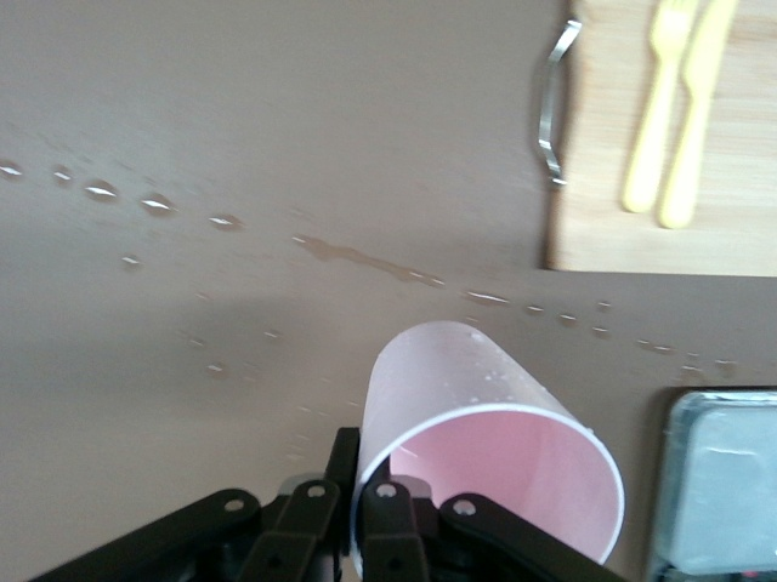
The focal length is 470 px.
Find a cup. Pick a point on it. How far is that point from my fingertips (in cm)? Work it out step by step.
Where the fingertips would meet: pixel (362, 473), depth ≈ 16.4 cm
Cup: pixel (468, 400), depth ≈ 12.1 cm
Forward = object depth - fingertip depth = 12.1 - 16.4 = -4.3 cm
Right of the fingertips ≈ 3.0 cm
Down from the fingertips ≈ -3.5 cm
Straight-line distance = √(forward² + right² + down²) = √((-4.3)² + 3.0² + (-3.5)²) = 6.3 cm
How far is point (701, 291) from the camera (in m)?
0.382
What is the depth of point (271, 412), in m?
0.354
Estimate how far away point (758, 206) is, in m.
0.359
